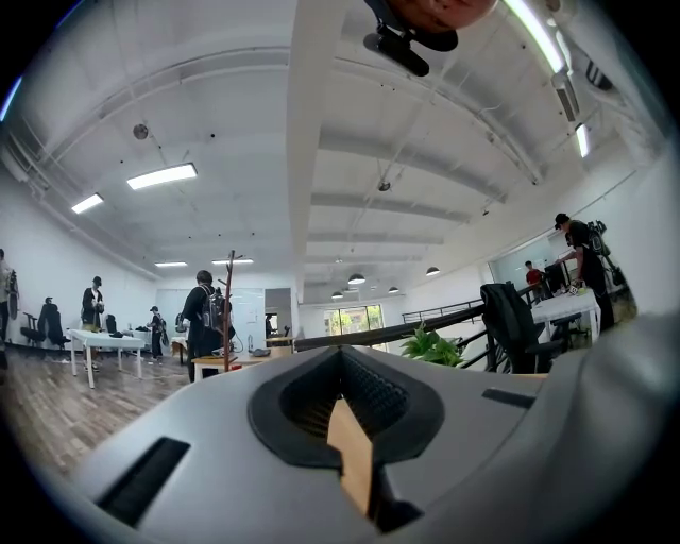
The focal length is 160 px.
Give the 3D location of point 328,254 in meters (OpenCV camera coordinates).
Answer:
(-0.447, -0.632, 6.245)

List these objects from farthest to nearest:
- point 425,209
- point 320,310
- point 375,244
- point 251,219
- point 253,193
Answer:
point 320,310 > point 375,244 > point 425,209 > point 251,219 > point 253,193

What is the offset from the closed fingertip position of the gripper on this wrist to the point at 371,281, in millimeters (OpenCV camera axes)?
(1475, 447, 7451)

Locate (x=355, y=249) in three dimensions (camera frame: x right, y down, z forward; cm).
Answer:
(57.3, -81.2, 601.2)

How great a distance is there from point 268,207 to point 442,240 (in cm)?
674.5

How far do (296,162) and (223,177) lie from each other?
2.683 meters

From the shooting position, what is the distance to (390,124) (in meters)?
1.982

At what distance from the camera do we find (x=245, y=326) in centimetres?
483.6

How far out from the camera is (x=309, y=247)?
551.2 centimetres

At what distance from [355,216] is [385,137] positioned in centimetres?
232.8

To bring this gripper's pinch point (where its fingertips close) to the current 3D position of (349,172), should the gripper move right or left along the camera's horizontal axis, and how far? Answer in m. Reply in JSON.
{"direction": "right", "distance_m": 0.172}

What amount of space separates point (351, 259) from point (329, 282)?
1578mm

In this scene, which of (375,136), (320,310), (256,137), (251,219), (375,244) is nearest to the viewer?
(256,137)

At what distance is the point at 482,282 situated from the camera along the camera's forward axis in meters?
5.066

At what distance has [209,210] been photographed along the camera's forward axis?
10.444ft

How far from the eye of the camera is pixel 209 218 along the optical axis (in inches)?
133.95

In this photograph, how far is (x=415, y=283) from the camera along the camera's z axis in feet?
23.566

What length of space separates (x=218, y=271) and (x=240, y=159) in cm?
431.1

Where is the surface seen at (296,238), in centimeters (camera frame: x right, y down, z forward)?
(-56.6, -42.1, 204.3)

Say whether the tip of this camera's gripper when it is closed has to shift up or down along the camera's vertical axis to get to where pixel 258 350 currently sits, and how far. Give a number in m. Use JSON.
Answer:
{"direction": "down", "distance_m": 0.913}

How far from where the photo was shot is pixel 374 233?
5415 mm

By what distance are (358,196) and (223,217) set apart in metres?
3.488

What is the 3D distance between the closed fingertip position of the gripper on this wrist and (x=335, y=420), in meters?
0.594

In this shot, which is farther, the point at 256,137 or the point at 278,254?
the point at 278,254

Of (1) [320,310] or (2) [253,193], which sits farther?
(1) [320,310]

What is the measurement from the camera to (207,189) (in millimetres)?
2610
